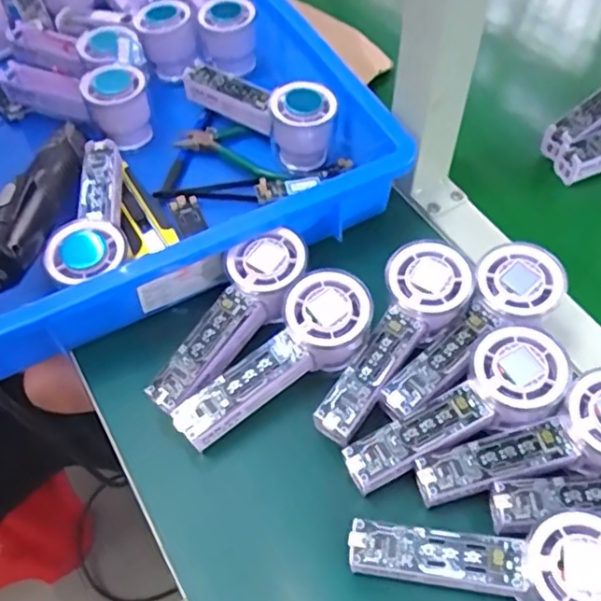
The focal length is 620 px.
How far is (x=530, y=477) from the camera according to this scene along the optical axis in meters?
0.37

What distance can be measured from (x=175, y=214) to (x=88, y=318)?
13.7cm

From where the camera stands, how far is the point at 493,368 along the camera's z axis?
1.261 ft

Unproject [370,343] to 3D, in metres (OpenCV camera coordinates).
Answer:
(0.047, 0.029, 0.413)

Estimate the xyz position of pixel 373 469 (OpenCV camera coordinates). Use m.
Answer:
(0.044, 0.101, 0.372)

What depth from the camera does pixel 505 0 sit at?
0.97 m

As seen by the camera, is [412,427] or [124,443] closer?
[412,427]

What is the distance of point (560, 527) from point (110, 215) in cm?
37.8

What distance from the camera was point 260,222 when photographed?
1.423ft

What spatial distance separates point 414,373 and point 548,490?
0.10 metres

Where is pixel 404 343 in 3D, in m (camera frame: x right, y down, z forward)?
(0.069, 0.029, 0.410)

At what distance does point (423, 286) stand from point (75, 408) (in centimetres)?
39.1

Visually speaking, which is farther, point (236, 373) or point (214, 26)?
point (214, 26)

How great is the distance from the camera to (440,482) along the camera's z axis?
1.202 feet

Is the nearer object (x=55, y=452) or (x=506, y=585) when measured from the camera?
(x=506, y=585)

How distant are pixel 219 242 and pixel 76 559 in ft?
3.04

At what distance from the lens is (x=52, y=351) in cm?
44.3

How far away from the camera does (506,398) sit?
377 millimetres

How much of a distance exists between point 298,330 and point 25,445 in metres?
0.40

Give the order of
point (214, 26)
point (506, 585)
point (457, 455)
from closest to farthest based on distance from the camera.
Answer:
1. point (506, 585)
2. point (457, 455)
3. point (214, 26)

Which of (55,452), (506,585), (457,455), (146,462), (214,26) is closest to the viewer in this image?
(506,585)

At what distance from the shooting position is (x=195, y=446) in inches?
15.75

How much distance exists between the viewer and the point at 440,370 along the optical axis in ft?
1.32
